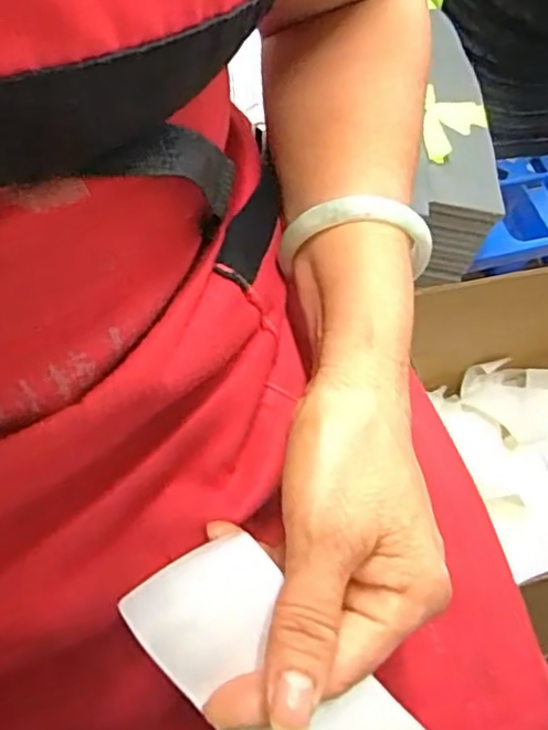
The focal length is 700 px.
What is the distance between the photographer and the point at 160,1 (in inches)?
6.98

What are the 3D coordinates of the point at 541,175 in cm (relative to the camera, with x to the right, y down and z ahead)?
(46.1, -32.9, 117.2)

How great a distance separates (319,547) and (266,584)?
36mm

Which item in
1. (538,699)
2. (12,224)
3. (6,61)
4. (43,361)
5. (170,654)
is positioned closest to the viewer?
(6,61)

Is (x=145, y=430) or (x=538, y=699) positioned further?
(x=538, y=699)

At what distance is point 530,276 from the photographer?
1004 millimetres

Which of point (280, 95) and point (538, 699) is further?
point (538, 699)

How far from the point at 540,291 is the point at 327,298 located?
31.35 inches

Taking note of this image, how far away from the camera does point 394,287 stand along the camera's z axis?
28.6 centimetres

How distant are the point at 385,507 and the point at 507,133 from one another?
0.98 meters

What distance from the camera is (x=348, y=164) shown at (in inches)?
12.13

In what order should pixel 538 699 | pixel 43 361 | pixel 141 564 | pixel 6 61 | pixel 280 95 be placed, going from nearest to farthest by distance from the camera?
1. pixel 6 61
2. pixel 43 361
3. pixel 141 564
4. pixel 280 95
5. pixel 538 699

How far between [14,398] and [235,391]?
101 millimetres

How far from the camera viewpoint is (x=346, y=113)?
0.31 meters

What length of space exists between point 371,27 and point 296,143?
0.215ft

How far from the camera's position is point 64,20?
159 millimetres

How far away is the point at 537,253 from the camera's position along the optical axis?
118.8 centimetres

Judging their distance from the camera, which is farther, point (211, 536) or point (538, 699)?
point (538, 699)

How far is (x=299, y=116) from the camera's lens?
32.5 cm

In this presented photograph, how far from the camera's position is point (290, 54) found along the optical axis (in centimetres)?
32.8

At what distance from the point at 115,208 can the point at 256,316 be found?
99 millimetres

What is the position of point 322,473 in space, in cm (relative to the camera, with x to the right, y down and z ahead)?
(1.6, 3.6, 24.9)

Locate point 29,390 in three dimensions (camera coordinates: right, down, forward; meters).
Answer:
(-0.080, 0.007, 0.232)
